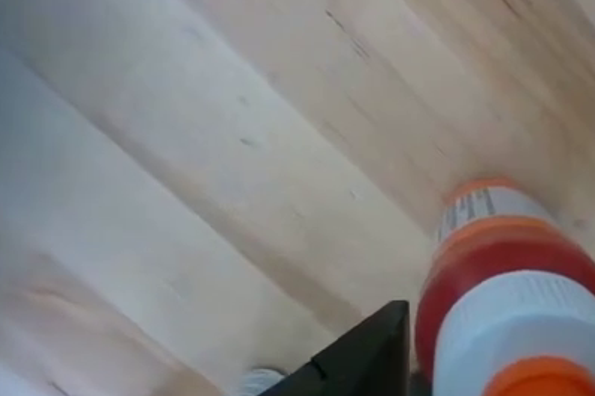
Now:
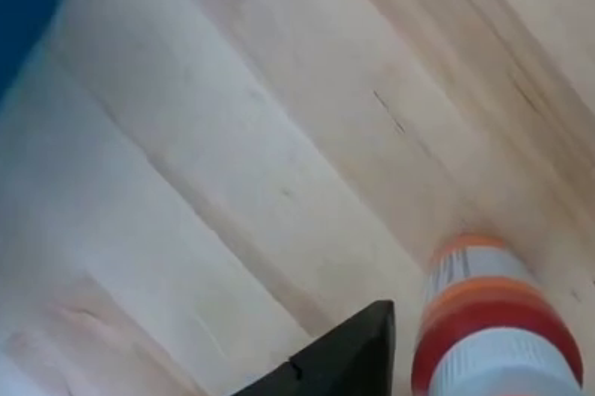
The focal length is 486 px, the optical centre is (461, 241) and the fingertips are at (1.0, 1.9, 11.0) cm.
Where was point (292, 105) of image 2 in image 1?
[234, 36]
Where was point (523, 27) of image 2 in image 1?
out of view
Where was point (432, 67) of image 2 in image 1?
out of view
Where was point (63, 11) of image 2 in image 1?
out of view
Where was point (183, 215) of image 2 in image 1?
[139, 181]
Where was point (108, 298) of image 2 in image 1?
[74, 278]
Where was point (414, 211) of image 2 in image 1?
[393, 149]
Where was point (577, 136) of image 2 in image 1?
[568, 40]
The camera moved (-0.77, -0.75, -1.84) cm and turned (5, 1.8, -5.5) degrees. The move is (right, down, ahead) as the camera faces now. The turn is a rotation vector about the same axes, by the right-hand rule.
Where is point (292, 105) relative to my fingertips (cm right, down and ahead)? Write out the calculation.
Match in image 1: (234, 36)
Lens distortion: small
With the camera's turn undone = (234, 36) rotated by (-5, -1.8, 5.5) degrees = (242, 61)
Parallax in x = 242 - 292 = -50 px
Pixels from centre = 242 - 461 = -219 px
Depth = (focal length × move right - pixels from centre × move ahead) / parallax = (486 × (-0.77) - (-219) × (-1.84)) / (-50) = (-374.22 - 402.96) / (-50) = -777.18 / (-50) = 15.5 cm
Right of the camera = (x - centre x) × depth / focal length = (292 - 461) × 15.5 / 486 = -5.4 cm
Down from the camera = (y - centre y) × depth / focal length = (105 - 241) × 15.5 / 486 = -4.3 cm
Offset = (right, down, depth) - fingertips = (-5.4, -4.3, 15.5) - (1.0, 1.9, 11.0) = (-6.4, -6.2, 4.5) cm
Between the fingers? no
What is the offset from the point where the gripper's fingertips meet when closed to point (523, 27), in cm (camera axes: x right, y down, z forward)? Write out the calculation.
Match in image 1: out of view, so can't triangulate
Estimated depth ≈ 15.6 cm
Right of the camera = (x - centre x) × depth / focal length = (523 - 461) × 15.6 / 486 = 2.0 cm
Down from the camera = (y - centre y) × depth / focal length = (27 - 241) × 15.6 / 486 = -6.9 cm
Offset = (right, down, depth) - fingertips = (2.0, -6.9, 15.6) - (1.0, 1.9, 11.0) = (1.0, -8.8, 4.6) cm
Between the fingers? no
